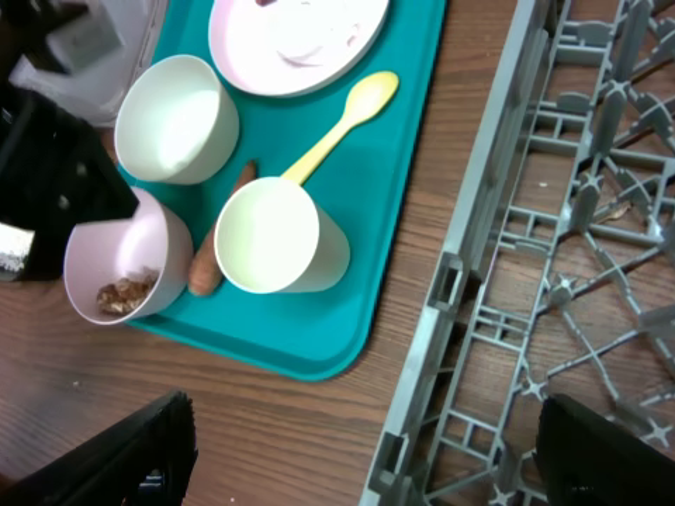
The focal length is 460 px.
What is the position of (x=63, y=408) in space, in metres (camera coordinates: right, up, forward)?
(-0.264, -0.151, 0.456)

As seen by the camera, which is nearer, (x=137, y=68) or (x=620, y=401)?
(x=620, y=401)

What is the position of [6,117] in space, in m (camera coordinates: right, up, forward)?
(-0.167, 0.069, 0.238)

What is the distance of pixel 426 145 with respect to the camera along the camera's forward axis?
35.6 cm

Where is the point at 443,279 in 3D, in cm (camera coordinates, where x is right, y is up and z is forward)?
(5.7, -1.4, 23.9)

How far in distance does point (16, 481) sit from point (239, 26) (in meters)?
0.496

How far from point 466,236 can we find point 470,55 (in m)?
0.197

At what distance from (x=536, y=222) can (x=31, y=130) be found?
11.79 inches

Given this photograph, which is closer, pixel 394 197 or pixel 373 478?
pixel 373 478

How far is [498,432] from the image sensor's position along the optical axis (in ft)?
0.908

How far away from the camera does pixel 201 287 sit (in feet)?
1.265

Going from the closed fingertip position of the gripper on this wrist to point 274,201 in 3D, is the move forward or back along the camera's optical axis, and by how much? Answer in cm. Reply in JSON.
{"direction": "forward", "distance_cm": 20.8}

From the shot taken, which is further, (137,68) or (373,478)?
(137,68)

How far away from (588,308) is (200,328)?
0.307 metres

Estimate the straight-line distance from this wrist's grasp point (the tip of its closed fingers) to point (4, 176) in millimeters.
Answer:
228

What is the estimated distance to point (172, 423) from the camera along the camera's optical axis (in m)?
0.087

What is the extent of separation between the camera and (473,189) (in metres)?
0.231

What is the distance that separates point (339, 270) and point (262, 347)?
95 millimetres

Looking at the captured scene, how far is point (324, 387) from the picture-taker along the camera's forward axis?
0.351m

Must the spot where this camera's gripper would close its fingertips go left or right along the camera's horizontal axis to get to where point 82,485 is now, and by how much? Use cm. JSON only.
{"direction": "left", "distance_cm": 3.9}

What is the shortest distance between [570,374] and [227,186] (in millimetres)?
318

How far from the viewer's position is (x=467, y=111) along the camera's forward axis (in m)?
0.348

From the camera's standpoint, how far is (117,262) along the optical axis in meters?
0.443

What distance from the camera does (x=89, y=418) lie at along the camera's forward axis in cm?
44.0

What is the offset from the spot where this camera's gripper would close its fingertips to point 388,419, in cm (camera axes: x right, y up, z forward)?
(2.0, -4.8, 13.0)

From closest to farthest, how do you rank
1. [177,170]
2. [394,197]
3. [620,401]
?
1. [620,401]
2. [394,197]
3. [177,170]

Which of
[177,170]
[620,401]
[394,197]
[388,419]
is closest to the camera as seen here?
[388,419]
